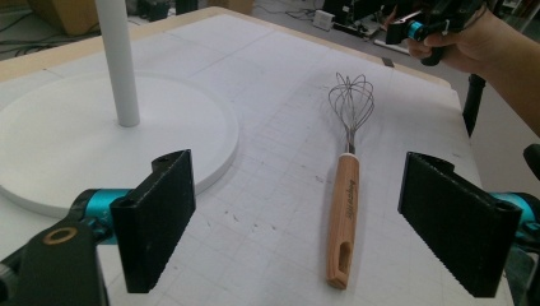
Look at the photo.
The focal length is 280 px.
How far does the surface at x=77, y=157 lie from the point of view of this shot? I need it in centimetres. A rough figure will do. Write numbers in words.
twenty-two centimetres

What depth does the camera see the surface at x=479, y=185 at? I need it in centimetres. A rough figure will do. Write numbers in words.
thirty-one centimetres

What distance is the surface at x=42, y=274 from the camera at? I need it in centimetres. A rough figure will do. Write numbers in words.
five centimetres

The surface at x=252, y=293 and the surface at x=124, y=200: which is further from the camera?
the surface at x=252, y=293

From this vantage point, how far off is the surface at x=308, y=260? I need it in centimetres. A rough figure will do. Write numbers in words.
twenty centimetres

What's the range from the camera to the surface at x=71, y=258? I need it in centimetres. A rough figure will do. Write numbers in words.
five centimetres

